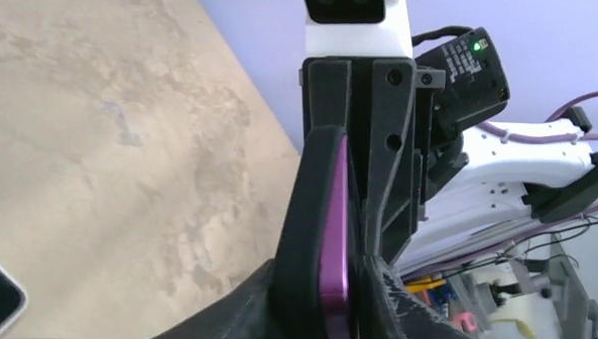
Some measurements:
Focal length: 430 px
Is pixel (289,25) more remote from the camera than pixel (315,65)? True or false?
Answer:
true
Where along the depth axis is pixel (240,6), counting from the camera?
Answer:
That's 30.9 inches.
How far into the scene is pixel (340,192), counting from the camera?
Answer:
I'd estimate 4.8 inches.
